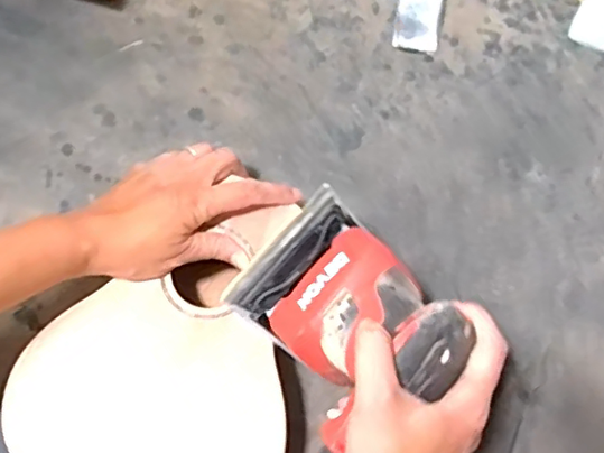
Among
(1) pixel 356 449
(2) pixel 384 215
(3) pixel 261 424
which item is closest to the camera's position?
(1) pixel 356 449

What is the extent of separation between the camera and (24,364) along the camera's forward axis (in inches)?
18.65

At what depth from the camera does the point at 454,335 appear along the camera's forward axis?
398 millimetres

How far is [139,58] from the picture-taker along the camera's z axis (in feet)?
2.019

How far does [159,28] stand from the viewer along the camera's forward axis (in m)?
0.628

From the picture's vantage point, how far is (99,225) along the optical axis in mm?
463

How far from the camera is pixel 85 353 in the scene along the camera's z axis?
48.2 cm

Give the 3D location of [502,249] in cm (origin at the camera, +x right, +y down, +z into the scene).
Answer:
(17.3, 2.0, 56.7)

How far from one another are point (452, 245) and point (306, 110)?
0.590 feet

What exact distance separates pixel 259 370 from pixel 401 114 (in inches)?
10.61

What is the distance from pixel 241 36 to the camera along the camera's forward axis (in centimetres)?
62.1

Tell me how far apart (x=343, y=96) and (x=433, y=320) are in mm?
278

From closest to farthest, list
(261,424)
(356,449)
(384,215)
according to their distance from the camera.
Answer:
(356,449) < (261,424) < (384,215)

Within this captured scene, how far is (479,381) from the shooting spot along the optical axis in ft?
1.306

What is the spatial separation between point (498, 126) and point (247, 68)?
237mm

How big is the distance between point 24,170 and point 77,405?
0.238 m

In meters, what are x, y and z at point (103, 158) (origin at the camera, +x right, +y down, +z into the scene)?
(-0.185, -0.063, 0.603)

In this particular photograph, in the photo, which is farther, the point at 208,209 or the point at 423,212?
the point at 423,212

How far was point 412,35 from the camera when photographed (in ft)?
1.989

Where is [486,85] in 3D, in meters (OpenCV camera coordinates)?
(0.169, -0.129, 0.600)

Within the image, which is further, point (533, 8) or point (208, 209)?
point (533, 8)

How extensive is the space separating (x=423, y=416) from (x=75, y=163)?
39.5 centimetres
